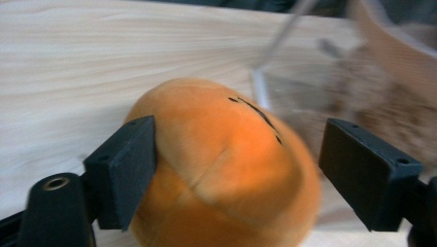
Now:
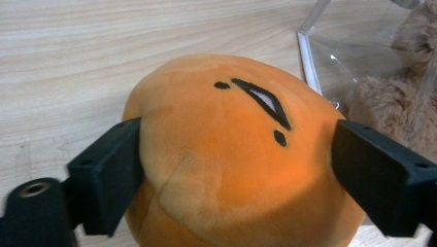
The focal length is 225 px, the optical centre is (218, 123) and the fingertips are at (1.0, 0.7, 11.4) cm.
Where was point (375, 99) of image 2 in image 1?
[310, 127]
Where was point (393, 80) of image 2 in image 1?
[322, 113]
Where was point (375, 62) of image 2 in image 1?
[310, 97]
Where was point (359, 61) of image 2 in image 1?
[299, 96]
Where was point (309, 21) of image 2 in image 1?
[261, 60]
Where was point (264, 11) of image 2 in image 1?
[224, 49]
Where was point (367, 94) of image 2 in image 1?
[304, 122]
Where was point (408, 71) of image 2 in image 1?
[332, 107]
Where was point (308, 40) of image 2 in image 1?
[261, 76]
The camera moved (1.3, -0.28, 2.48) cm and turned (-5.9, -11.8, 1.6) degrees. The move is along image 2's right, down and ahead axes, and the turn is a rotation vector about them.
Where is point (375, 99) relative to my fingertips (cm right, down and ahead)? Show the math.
Same point in image 1: (310, 127)
Lens distortion: small
Without the rotation = (310, 127) rotated by (5.9, 11.8, -1.6) degrees = (370, 99)
Disparity in x = 370 - 375 = -5 px, too small to triangulate
Depth by eye ~ 17.6 cm
Right of the camera ~ 12.5 cm
Down from the camera ~ -2.0 cm
Offset = (right, down, depth) - fingertips = (12.5, -2.0, 17.6) - (1.0, 0.7, 11.4) = (11.5, -2.7, 6.2) cm
Between the fingers? no
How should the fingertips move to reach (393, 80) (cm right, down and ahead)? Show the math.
Same point in image 1: (322, 113)
Lens distortion: small
Without the rotation = (322, 113) rotated by (5.9, 11.8, -1.6) degrees = (386, 83)
Disparity in x = 386 - 393 = -7 px, too small to triangulate
Depth by eye ~ 18.0 cm
Right of the camera ~ 14.2 cm
Down from the camera ~ -3.5 cm
Offset = (right, down, depth) - fingertips = (14.2, -3.5, 18.0) - (1.0, 0.7, 11.4) = (13.2, -4.2, 6.6) cm
Between the fingers? no
